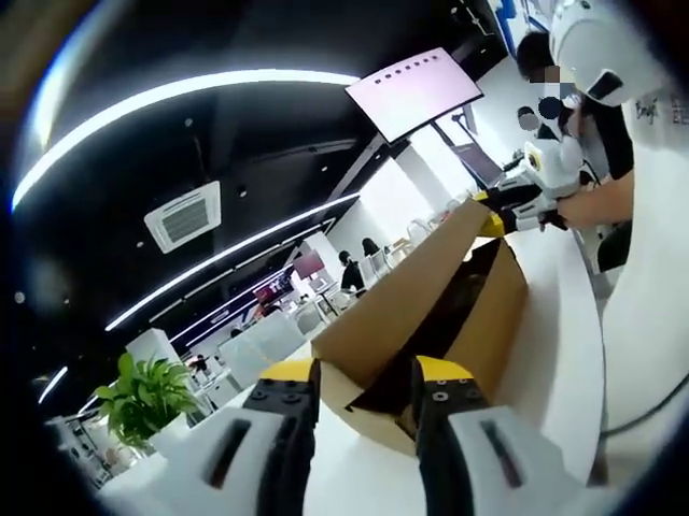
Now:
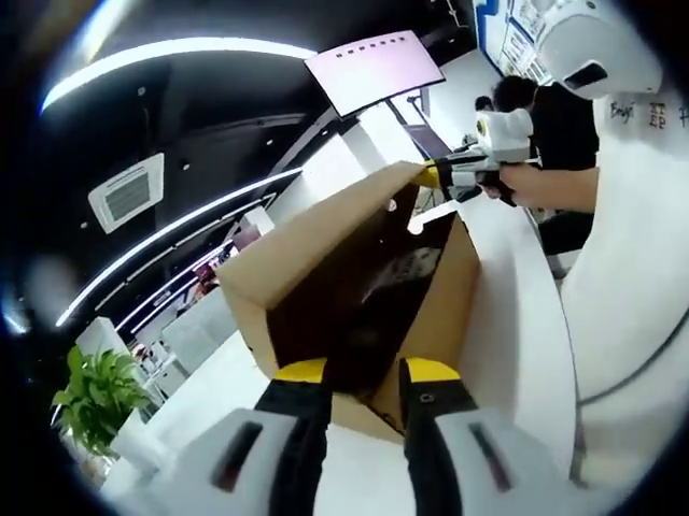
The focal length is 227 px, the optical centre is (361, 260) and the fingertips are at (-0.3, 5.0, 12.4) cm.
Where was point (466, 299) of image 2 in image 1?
[510, 323]
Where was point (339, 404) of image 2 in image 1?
[370, 419]
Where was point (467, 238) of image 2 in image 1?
[514, 261]
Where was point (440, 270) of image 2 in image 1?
[484, 292]
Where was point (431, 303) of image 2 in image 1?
[472, 324]
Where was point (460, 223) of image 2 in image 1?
[506, 247]
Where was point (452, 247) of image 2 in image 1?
[497, 271]
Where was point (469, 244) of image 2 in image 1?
[516, 268]
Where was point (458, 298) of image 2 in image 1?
[499, 323]
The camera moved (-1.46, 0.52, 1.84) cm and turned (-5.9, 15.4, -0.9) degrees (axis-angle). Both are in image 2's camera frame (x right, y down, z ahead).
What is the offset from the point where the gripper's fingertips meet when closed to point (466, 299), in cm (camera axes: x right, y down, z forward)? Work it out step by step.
Match in image 1: (510, 323)
Lens distortion: too large to triangulate
Estimated depth ~ 24.5 cm
Right of the camera ~ 12.4 cm
Down from the camera ~ 4.6 cm
Offset = (right, down, depth) - fingertips = (12.4, 4.6, 24.5) - (-0.3, 5.0, 12.4) = (12.7, -0.4, 12.1) cm
Between the fingers? no
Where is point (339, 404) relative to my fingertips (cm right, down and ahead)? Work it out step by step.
Match in image 1: (370, 419)
Lens distortion: too large to triangulate
Estimated depth ~ 13.1 cm
Right of the camera ~ -1.5 cm
Down from the camera ~ 9.8 cm
Offset = (right, down, depth) - fingertips = (-1.5, 9.8, 13.1) - (-0.3, 5.0, 12.4) = (-1.2, 4.8, 0.7) cm
Between the fingers? no
